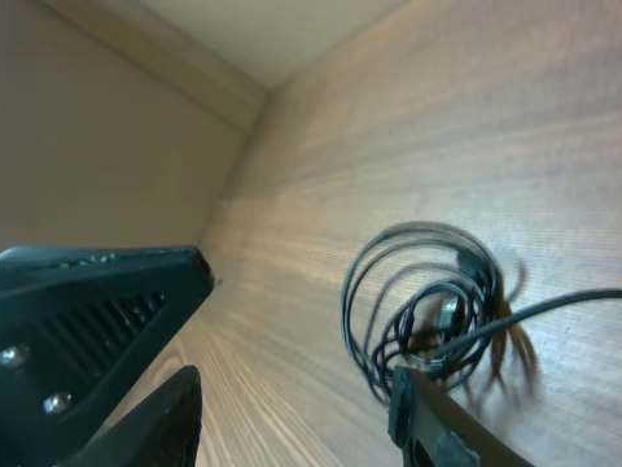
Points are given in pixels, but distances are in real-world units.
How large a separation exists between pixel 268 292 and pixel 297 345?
11.5cm

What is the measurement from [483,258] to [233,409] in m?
0.332

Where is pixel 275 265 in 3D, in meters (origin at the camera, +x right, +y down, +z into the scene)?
(-0.046, 0.041, 0.539)

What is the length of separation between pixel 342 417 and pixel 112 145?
691mm

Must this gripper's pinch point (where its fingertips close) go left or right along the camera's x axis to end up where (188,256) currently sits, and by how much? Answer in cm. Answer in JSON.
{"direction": "left", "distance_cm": 3.6}

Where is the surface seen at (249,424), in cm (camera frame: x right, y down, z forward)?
(-6.4, 19.7, 43.1)

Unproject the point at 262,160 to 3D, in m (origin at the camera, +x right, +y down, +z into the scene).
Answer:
(-0.089, -0.134, 0.768)

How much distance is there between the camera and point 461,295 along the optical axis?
0.281m

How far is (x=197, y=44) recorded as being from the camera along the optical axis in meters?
0.848

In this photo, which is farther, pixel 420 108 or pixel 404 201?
pixel 420 108

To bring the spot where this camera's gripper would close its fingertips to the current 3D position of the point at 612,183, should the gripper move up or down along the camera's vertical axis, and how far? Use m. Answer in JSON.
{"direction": "up", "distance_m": 0.062}

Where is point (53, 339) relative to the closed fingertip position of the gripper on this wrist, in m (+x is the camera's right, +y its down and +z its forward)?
(-0.073, -0.004, 0.026)

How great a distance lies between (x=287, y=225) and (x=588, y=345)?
0.394 meters

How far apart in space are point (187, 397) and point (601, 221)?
23.9cm

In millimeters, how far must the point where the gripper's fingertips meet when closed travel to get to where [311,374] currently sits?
302

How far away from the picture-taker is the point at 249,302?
0.555 m

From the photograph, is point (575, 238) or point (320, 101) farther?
point (320, 101)

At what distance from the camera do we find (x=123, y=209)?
0.809 metres

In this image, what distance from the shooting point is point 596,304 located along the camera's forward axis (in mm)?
215

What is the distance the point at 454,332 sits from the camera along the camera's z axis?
274mm

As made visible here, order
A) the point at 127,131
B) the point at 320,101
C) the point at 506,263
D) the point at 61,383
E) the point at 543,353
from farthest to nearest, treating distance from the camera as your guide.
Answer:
1. the point at 127,131
2. the point at 320,101
3. the point at 506,263
4. the point at 543,353
5. the point at 61,383

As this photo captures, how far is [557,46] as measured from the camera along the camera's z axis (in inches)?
12.12

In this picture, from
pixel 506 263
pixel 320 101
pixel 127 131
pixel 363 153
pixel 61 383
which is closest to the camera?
pixel 61 383

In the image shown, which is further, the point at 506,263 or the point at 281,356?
the point at 281,356

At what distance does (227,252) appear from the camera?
71.1 cm

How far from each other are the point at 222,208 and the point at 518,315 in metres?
0.680

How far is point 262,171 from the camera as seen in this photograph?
0.733 meters
